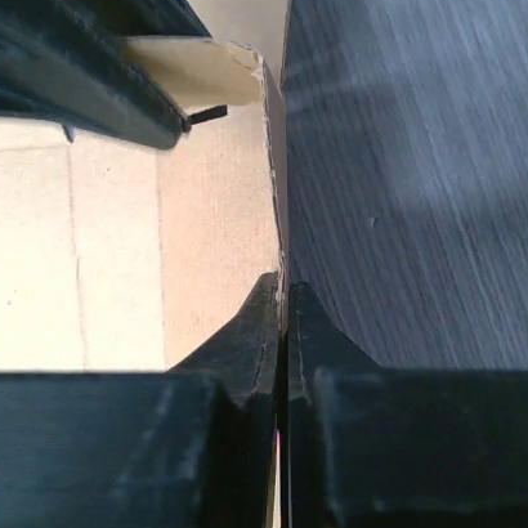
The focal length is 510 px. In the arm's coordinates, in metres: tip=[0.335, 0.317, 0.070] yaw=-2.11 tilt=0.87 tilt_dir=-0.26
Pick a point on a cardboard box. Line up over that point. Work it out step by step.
Cardboard box: at (39, 253)
Where the gripper would land: (328, 266)
Offset right in the picture ≈ -0.127 m
Offset up in the picture ≈ 0.002 m
Picture right, in the arm's axes = (cos(yaw), sin(yaw)) = (cos(-2.11), sin(-2.11)) = (-0.513, -0.858)
Picture up, in the arm's axes = (-sin(yaw), cos(yaw)) = (0.858, -0.513)
Move = offset right · picture right + offset up · picture up = -0.127 · (-0.513, -0.858) + 0.002 · (0.858, -0.513) = (0.067, 0.108) m
New position = tip + move = (0.335, 0.317) + (0.067, 0.108) = (0.402, 0.425) m
Length of the move = √(0.067² + 0.108²) = 0.127 m
Lined up to begin with (within 0.02 m)? 0.127 ≥ 0.02, so no
